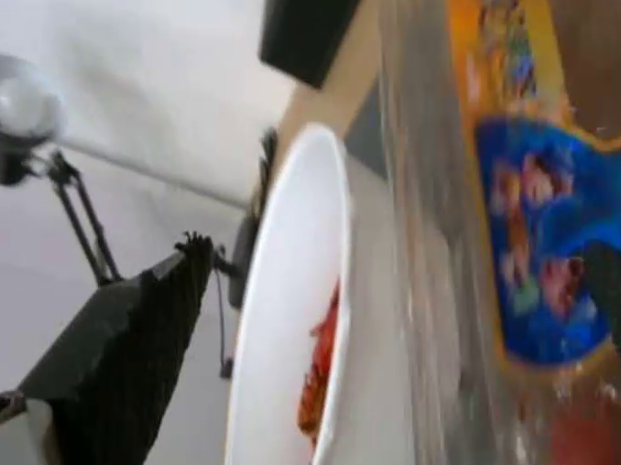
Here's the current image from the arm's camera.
Depth-wise, the spot at (2, 8) or the spot at (200, 408): which comes first?
Answer:
the spot at (2, 8)
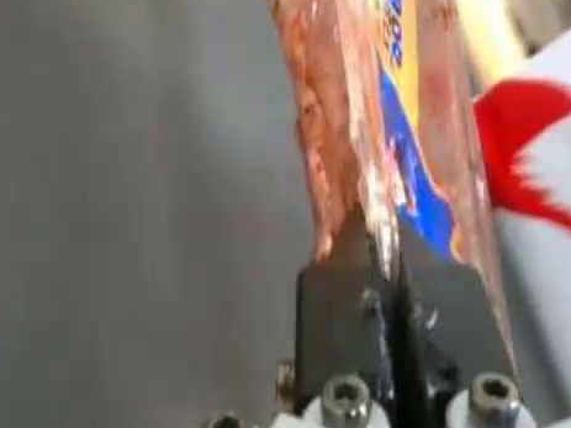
Depth-wise, the spot at (287, 236) or the spot at (4, 68): which comes first?
Answer:
the spot at (4, 68)
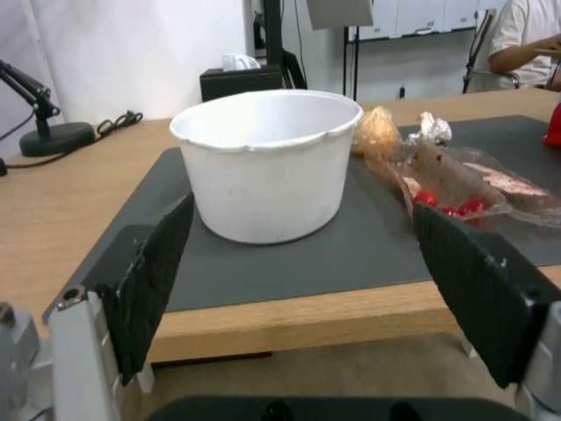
Depth-wise, the spot at (55, 100) or the spot at (440, 86): which comes first?
Answer:
the spot at (55, 100)
